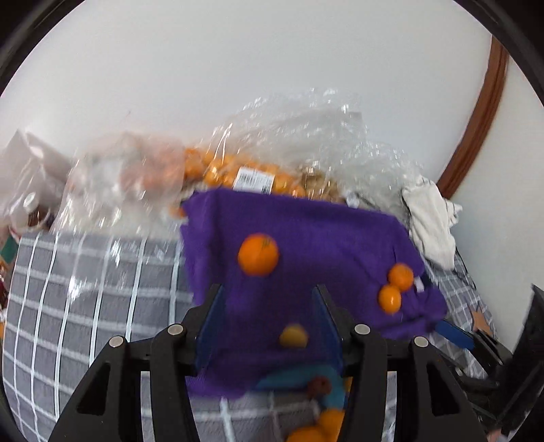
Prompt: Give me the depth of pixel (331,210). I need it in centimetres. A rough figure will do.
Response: I'd estimate 31cm.

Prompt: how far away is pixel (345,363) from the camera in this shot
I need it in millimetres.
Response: Somewhere near 61mm.

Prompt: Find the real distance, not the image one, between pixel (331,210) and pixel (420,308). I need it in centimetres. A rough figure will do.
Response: Roughly 21cm.

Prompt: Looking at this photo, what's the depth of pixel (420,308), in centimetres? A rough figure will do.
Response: The camera is 24cm from pixel (420,308).

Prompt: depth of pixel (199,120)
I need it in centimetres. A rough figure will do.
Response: Somewhere near 31cm.

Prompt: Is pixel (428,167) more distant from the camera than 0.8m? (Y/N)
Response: N

